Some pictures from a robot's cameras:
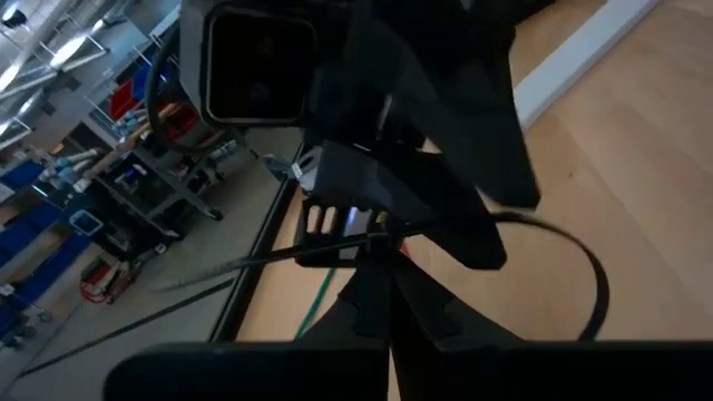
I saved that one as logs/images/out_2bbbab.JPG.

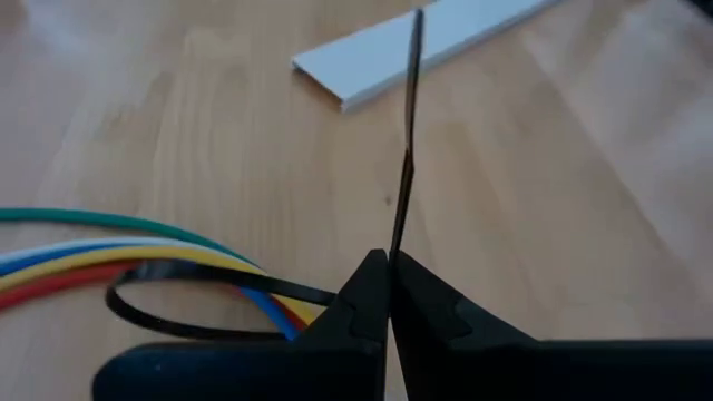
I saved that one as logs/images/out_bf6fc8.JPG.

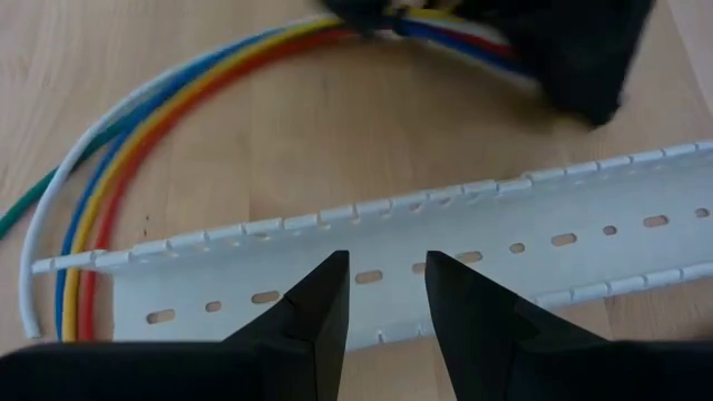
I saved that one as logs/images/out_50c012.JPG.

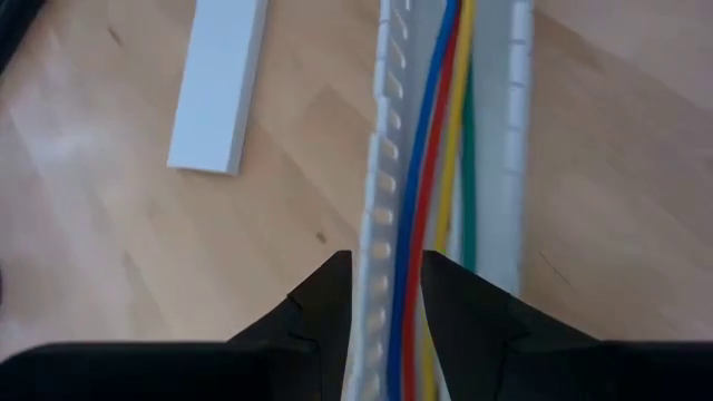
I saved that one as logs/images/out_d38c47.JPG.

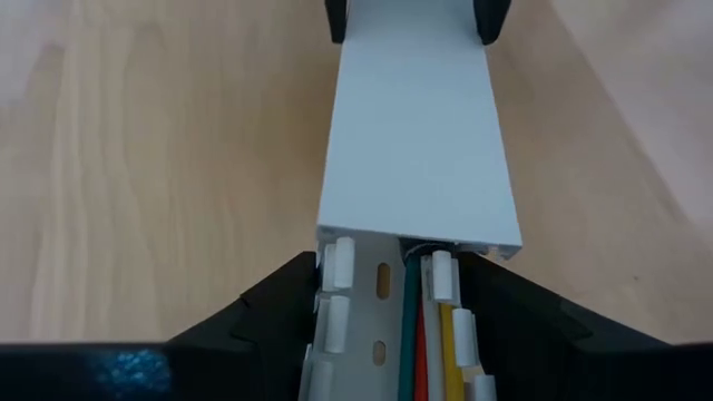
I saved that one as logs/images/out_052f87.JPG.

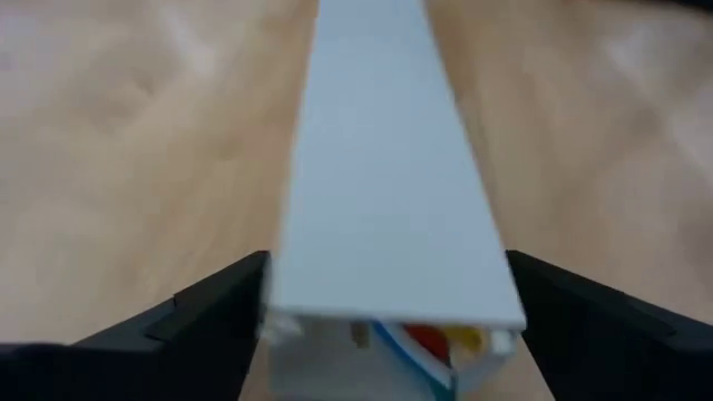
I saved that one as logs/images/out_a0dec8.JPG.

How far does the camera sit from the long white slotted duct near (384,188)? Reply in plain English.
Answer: It's about 0.3 ft away.
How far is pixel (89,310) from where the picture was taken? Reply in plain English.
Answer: Approximately 0.3 ft.
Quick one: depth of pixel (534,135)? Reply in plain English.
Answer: Estimated at 0.7 ft.
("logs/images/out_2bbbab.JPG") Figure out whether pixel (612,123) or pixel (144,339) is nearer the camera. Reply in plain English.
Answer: Pixel (612,123) is nearer.
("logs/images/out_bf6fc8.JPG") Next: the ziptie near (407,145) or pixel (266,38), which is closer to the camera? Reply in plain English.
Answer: I'd say the ziptie near (407,145).
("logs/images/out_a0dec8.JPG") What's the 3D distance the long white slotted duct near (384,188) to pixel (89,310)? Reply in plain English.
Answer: Around 0.3 ft, point to point.
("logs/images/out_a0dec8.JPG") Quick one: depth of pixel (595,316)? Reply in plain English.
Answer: It's about 0.2 ft away.
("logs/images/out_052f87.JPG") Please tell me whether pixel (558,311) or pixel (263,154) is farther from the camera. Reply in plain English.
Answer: Farther: pixel (263,154)
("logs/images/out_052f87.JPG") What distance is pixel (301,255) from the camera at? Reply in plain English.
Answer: Maybe 0.3 ft.
